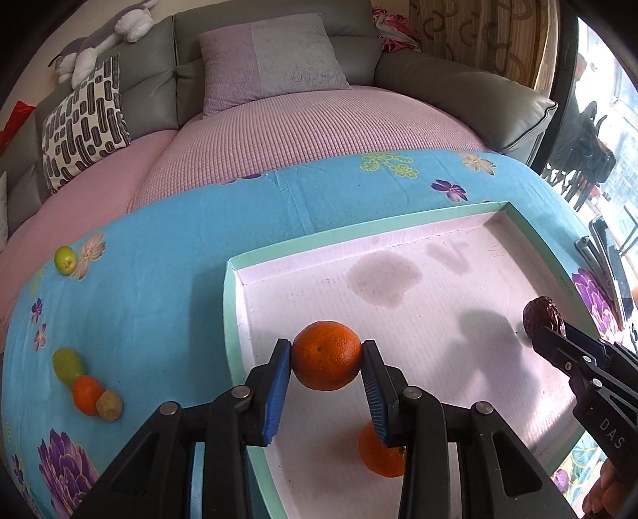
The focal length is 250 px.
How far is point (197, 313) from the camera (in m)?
0.176
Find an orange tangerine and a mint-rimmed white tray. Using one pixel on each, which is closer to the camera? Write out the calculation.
Orange tangerine: at (326, 356), depth ≈ 10.3 cm
Mint-rimmed white tray: at (359, 240), depth ≈ 19.1 cm
Depths: 10.3 < 19.1
Answer: orange tangerine
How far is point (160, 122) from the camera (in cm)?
55.9
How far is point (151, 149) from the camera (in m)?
0.479
